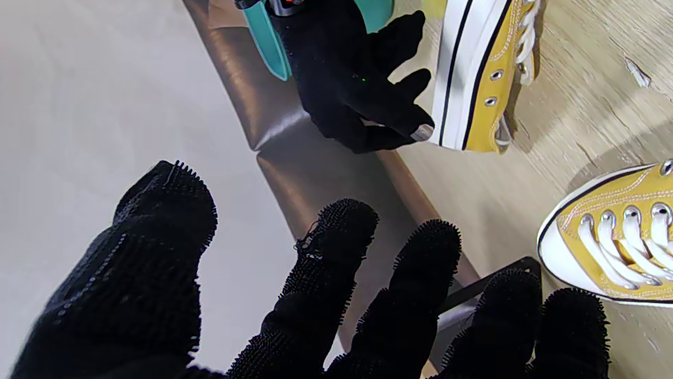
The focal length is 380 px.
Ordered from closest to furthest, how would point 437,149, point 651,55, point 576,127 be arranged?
point 651,55, point 576,127, point 437,149

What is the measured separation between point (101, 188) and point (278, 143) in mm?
306

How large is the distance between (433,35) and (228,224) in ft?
1.40

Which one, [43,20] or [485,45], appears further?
[43,20]

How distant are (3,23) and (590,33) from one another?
0.94 meters

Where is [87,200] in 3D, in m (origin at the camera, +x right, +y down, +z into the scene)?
(-0.413, 0.019, 0.622)

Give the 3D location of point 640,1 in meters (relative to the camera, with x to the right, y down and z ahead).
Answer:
(0.154, -0.095, 0.193)

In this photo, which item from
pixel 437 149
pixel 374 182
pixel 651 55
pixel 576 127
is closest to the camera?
pixel 651 55

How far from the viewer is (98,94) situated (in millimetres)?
683

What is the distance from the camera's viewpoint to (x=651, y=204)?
18.1 cm

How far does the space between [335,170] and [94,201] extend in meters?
0.41

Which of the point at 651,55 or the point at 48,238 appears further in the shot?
the point at 48,238

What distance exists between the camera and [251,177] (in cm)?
65.8

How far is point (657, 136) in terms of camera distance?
0.21 m

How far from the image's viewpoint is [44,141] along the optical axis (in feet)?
2.12

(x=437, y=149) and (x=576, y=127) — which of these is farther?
(x=437, y=149)

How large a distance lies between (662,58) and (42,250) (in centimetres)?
76.2

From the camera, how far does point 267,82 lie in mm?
719

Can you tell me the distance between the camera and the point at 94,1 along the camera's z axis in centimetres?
73.5

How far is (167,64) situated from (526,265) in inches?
26.94

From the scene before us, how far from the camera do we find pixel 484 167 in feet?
1.31

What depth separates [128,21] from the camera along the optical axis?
73.2 cm

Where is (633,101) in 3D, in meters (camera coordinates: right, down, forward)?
(0.171, -0.050, 0.220)
